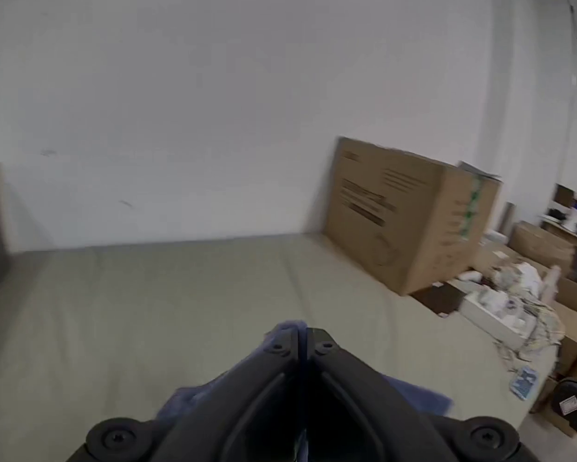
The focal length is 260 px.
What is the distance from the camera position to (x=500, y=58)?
145.0cm

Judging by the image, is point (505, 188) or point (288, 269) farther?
point (505, 188)

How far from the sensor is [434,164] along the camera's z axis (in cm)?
75.7

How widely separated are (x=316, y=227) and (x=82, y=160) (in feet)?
3.695

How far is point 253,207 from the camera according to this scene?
1179 mm

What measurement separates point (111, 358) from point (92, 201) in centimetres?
65.1

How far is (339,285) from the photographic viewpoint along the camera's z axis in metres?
0.928

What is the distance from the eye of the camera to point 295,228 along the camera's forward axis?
1327 millimetres

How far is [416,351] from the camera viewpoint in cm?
63.9

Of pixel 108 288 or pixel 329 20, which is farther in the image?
pixel 329 20

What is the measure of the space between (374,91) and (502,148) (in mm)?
1500

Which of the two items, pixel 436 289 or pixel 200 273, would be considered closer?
pixel 200 273

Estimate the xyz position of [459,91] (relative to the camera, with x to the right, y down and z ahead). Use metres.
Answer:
(1.221, -1.002, 1.462)

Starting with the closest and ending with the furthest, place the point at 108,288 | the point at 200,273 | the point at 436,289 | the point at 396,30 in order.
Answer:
the point at 108,288 < the point at 200,273 < the point at 436,289 < the point at 396,30

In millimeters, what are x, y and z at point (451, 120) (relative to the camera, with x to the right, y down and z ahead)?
(1159, -787, 1538)

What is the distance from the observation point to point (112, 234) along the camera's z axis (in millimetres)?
933

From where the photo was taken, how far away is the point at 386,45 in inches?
42.99

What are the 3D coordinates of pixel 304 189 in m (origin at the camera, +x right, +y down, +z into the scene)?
(0.079, -0.201, 1.256)

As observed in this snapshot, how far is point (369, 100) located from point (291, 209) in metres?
0.690

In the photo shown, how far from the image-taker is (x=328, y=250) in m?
1.195

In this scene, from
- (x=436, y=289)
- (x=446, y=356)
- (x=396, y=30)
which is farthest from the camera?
(x=396, y=30)

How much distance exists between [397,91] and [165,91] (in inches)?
45.95

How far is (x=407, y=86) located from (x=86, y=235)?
5.770 ft
